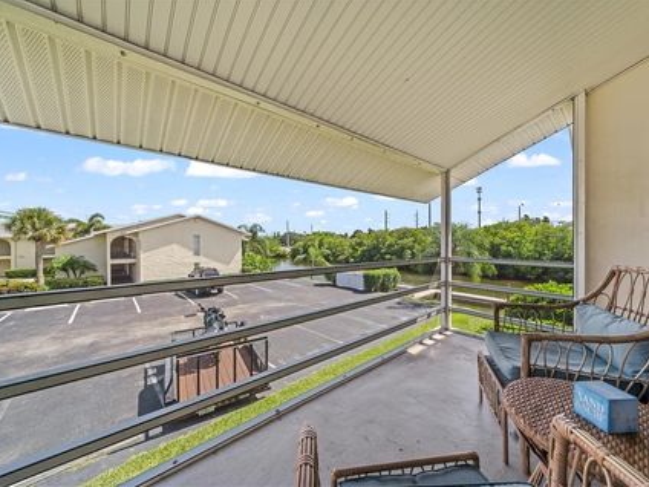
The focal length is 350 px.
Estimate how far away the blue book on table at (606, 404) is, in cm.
115.6
